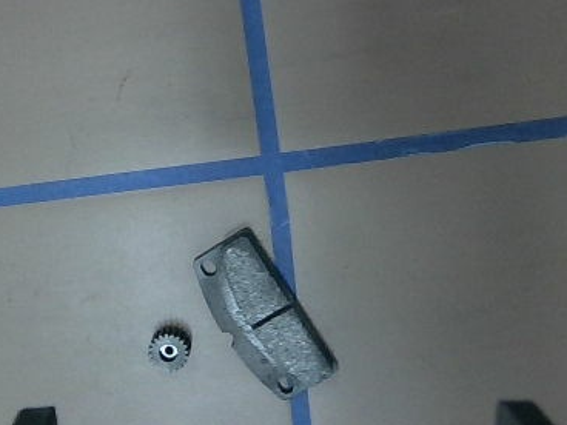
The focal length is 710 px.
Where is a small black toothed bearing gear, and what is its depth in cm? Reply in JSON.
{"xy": [170, 348], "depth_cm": 37.9}
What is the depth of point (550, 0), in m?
0.347
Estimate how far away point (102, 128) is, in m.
0.368
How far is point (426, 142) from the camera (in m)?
0.359
